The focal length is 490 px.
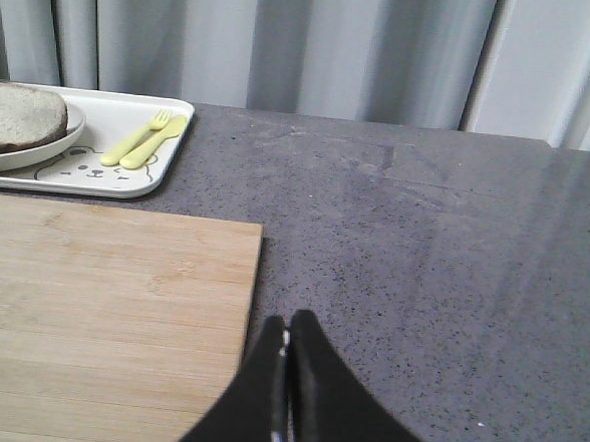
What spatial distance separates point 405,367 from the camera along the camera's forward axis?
34.0cm

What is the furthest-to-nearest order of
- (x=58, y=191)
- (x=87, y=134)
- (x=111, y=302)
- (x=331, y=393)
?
(x=87, y=134) > (x=58, y=191) > (x=111, y=302) > (x=331, y=393)

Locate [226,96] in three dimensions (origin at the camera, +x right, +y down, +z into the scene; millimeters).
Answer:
(-105, -190, 752)

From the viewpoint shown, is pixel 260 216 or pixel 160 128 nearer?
pixel 260 216

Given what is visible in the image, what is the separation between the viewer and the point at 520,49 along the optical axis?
67.6 cm

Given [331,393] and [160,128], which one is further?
[160,128]

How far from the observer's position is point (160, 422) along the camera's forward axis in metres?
0.265

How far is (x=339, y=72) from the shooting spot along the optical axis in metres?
0.721

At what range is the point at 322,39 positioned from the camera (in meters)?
0.697

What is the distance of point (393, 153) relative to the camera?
65.2 centimetres

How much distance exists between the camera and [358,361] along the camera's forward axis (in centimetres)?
33.9

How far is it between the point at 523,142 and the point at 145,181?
0.545 meters

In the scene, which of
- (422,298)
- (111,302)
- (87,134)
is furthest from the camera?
(87,134)

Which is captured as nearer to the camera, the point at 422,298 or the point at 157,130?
the point at 422,298

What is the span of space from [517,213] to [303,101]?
1.146ft

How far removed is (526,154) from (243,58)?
422mm

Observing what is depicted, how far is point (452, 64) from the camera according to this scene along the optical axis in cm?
70.8

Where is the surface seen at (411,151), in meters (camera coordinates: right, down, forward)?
(0.156, -0.092, 0.662)

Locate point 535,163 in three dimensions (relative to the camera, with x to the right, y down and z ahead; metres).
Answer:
(0.322, -0.077, 0.673)

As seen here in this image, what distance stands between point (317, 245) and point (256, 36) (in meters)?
0.386

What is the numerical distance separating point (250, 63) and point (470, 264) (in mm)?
441

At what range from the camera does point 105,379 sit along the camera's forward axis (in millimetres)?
284

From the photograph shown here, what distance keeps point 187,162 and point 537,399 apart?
407 millimetres
